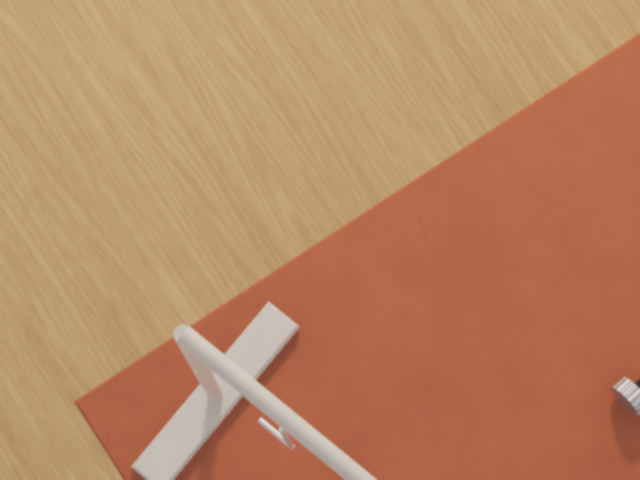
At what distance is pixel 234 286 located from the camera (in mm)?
1907

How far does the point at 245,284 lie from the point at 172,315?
90 millimetres

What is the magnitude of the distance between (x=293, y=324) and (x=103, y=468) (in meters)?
0.675

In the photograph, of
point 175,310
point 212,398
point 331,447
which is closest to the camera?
point 331,447

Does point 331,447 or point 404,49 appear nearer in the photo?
point 331,447

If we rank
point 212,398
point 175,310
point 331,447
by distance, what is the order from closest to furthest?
point 331,447 < point 212,398 < point 175,310

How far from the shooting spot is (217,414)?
4.078 ft

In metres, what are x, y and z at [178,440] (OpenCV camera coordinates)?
(-0.105, 0.149, 1.239)

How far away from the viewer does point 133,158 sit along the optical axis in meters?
1.937

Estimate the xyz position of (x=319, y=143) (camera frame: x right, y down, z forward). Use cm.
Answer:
(-0.1, -11.2, 194.1)

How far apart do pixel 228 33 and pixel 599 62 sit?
29.15 inches

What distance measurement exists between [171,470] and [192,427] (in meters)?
0.035

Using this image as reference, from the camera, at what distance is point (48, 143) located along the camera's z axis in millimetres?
1940

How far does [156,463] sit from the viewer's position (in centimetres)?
123.6

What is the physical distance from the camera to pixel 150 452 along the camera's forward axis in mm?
1237

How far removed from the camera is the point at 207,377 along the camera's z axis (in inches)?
43.18

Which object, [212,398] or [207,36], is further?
[207,36]

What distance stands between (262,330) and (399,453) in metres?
0.138

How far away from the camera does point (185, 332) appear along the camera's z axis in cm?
93.0

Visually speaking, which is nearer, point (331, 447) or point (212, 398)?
point (331, 447)

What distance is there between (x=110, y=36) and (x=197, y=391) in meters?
0.816

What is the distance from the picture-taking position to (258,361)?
125.1 cm

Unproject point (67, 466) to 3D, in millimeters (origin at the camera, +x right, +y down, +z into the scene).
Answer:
(-282, 253, 1865)
